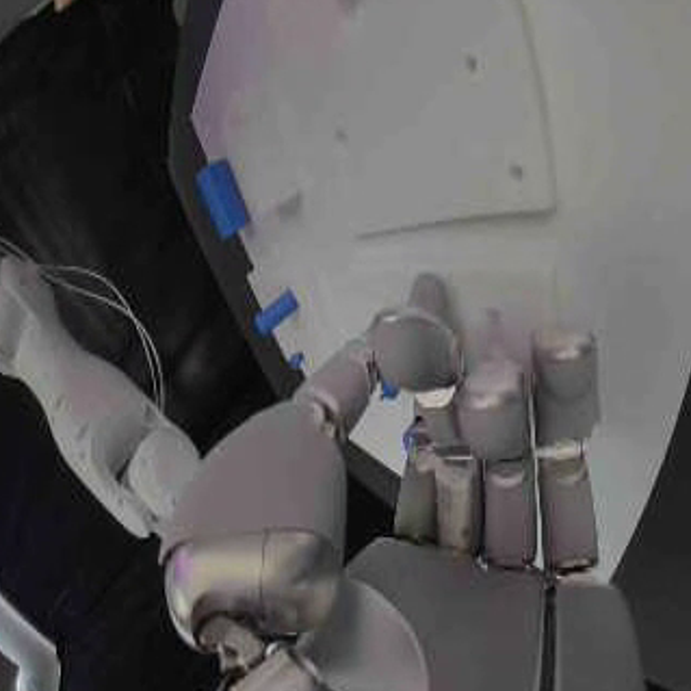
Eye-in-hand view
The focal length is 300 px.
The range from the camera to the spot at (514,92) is 0.064 m.
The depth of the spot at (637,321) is 0.066 m.
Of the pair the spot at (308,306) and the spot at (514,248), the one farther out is the spot at (308,306).
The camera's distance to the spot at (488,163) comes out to 0.080 m.
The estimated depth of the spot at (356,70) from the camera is 0.101 m.
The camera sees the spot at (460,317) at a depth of 0.121 m.
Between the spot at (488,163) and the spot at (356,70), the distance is 0.063 m.
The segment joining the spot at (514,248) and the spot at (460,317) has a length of 0.036 m.
